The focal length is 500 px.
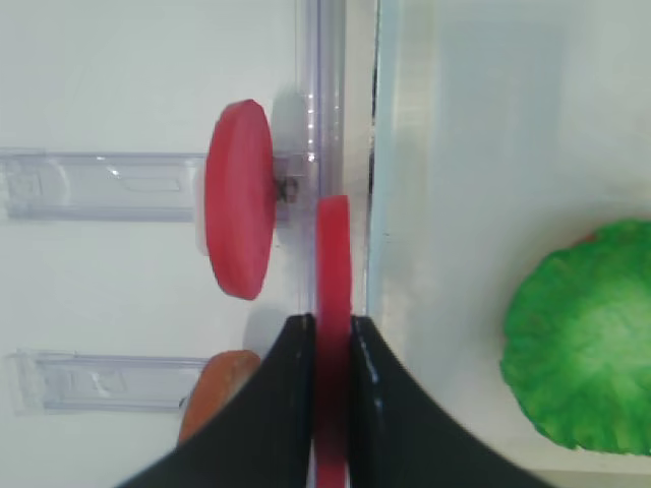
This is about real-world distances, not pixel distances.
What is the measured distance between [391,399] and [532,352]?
0.598 ft

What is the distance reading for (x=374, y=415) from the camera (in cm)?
7.8

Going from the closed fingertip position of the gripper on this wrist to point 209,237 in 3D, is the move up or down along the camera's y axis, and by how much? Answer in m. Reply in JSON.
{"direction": "up", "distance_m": 0.023}

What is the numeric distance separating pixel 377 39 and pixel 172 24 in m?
0.09

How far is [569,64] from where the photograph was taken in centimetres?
21.6

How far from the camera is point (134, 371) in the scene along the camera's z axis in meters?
0.28

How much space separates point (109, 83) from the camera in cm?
23.9

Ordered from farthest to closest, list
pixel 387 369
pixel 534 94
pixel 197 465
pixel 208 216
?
1. pixel 534 94
2. pixel 208 216
3. pixel 387 369
4. pixel 197 465

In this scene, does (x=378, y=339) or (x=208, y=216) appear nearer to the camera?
(x=378, y=339)

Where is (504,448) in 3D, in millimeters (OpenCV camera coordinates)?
(98, 125, 277)

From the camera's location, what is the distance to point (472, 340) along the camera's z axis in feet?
0.85

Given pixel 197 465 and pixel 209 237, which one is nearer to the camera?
pixel 197 465

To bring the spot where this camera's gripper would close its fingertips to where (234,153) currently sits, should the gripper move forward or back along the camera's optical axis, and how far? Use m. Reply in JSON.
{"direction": "forward", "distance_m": 0.048}

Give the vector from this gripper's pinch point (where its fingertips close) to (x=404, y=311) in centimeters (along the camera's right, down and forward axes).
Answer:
(3.9, 1.9, 13.8)

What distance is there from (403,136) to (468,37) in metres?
0.05

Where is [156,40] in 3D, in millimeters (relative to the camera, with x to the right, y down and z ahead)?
(-78, -83, 231)

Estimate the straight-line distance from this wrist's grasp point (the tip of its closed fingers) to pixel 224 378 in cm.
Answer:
10.9

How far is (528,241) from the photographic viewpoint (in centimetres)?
24.1

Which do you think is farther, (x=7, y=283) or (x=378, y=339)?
(x=7, y=283)

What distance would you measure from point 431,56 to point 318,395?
166mm

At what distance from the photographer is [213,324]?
0.27 meters

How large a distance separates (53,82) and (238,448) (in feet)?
0.77

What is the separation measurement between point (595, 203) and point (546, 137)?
3.9 centimetres

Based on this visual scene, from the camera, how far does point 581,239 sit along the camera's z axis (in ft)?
0.78

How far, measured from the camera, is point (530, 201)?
0.23 meters

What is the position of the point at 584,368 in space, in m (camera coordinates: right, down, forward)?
(0.122, 0.070, 0.237)

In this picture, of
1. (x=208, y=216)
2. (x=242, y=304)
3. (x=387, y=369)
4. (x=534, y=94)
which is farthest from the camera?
(x=242, y=304)
